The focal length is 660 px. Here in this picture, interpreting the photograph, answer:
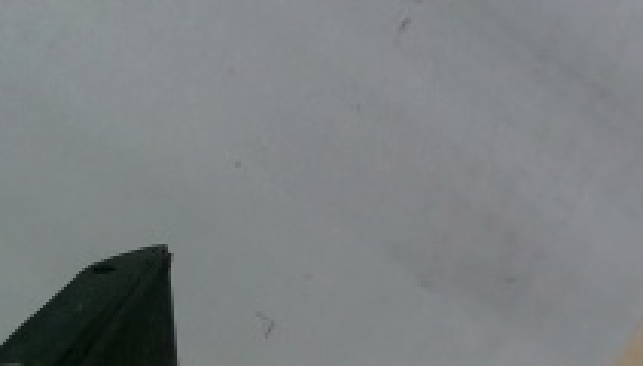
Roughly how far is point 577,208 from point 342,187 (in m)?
0.07

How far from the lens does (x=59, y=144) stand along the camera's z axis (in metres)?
0.22

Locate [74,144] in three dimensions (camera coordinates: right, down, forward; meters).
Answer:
(-0.079, -0.012, 0.220)

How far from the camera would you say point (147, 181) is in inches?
8.57

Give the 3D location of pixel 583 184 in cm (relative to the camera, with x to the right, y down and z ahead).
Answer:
(8.3, 0.1, 20.7)

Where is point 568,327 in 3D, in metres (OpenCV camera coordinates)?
(0.080, 0.047, 0.207)

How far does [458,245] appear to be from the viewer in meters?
0.21

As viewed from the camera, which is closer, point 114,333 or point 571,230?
point 114,333

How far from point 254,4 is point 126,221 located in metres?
0.08

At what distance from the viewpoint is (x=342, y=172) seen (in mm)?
213

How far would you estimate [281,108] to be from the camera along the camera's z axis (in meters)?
0.21

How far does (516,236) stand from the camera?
0.21 m

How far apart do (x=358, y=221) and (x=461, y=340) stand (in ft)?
0.17

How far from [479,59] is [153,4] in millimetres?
104

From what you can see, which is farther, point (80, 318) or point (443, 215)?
point (443, 215)

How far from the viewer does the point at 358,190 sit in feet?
0.70

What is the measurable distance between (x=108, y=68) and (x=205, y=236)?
6.2cm

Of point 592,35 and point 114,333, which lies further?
point 592,35

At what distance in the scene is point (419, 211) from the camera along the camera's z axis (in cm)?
21.1

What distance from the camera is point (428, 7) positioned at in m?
0.21

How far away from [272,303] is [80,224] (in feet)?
0.22
